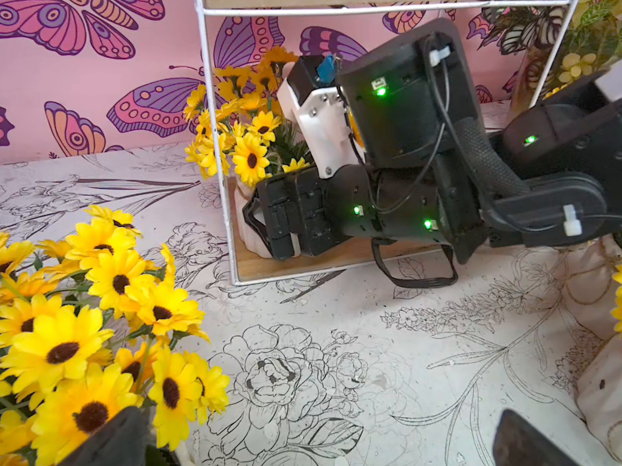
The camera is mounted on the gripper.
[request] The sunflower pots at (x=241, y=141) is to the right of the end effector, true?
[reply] no
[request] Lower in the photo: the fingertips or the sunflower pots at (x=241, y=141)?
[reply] the fingertips
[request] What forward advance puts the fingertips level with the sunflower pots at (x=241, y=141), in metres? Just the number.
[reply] 0.259
